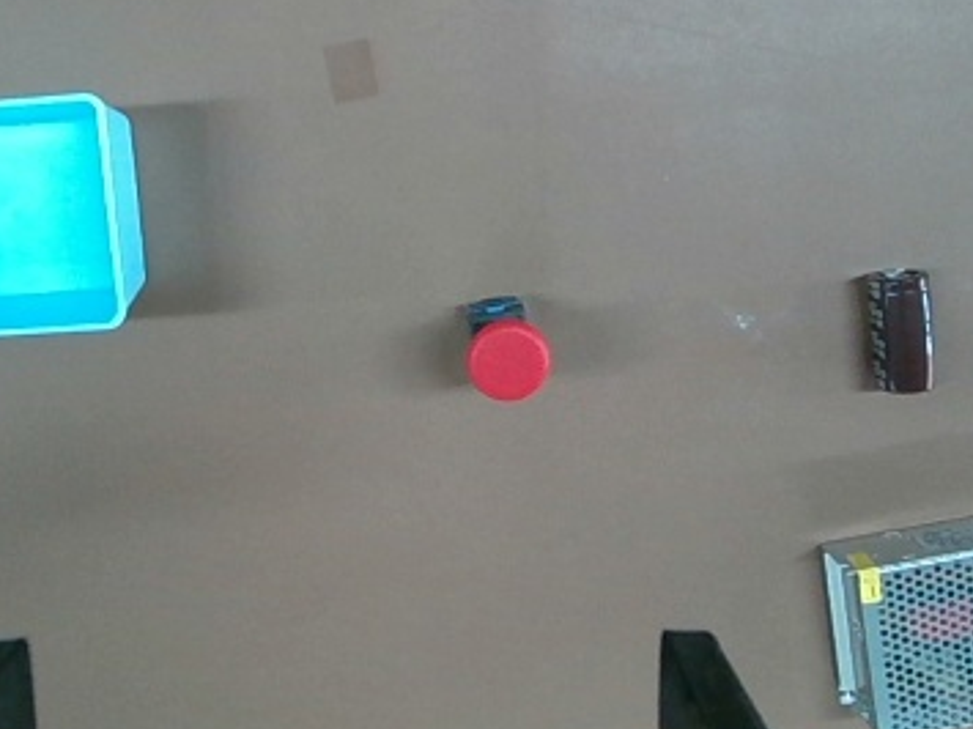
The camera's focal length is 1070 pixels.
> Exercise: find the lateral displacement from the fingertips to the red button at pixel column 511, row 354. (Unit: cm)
5.2 cm to the right
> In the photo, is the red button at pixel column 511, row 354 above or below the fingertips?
above
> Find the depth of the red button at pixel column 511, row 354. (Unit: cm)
49.2 cm
